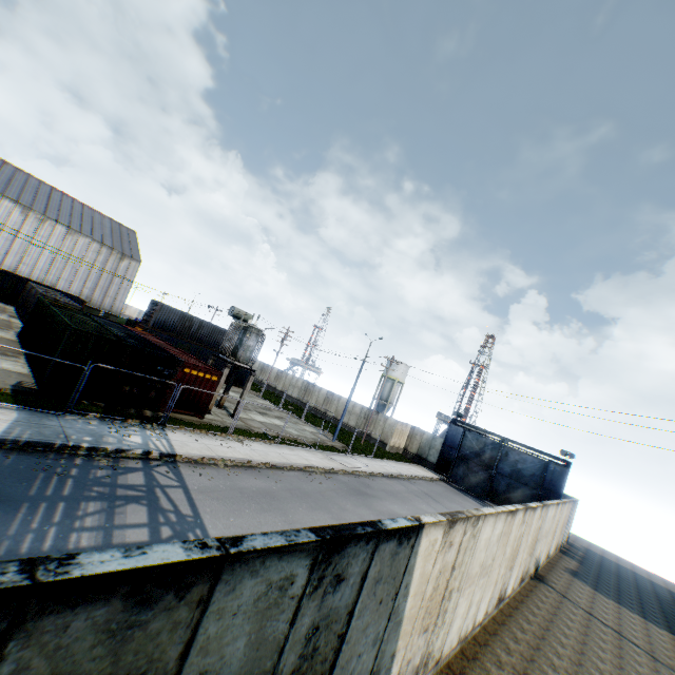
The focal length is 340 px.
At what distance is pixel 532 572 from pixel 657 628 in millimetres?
6590

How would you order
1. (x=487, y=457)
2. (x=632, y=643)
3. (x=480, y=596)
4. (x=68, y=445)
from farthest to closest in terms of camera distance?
1. (x=487, y=457)
2. (x=632, y=643)
3. (x=68, y=445)
4. (x=480, y=596)

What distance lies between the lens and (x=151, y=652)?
2357 millimetres

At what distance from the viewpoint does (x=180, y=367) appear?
18516 mm

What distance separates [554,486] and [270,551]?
35.0 metres

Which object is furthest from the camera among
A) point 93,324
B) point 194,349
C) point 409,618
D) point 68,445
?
point 194,349

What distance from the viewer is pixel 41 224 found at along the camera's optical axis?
45812mm

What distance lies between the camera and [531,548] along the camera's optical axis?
1441 centimetres

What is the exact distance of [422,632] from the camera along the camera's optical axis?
21.0 feet

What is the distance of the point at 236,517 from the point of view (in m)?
10.9

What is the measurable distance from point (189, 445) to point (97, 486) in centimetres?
550

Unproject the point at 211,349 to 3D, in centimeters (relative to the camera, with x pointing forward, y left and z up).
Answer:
(4022, 1502, -145)

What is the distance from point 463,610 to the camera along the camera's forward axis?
829 centimetres

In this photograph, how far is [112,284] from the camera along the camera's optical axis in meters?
52.2

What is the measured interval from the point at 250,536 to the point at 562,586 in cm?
2090

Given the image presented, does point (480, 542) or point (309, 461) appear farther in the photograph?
point (309, 461)

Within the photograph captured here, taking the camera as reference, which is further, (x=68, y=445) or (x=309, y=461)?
(x=309, y=461)

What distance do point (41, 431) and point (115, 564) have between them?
12.2 meters

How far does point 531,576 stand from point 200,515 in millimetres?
15883

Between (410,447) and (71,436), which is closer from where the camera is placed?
(71,436)

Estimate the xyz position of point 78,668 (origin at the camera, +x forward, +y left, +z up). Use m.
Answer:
(2.03, 1.56, -1.99)

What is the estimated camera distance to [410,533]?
5125 millimetres

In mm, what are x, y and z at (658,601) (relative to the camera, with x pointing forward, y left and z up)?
(20938, -19923, -16390)
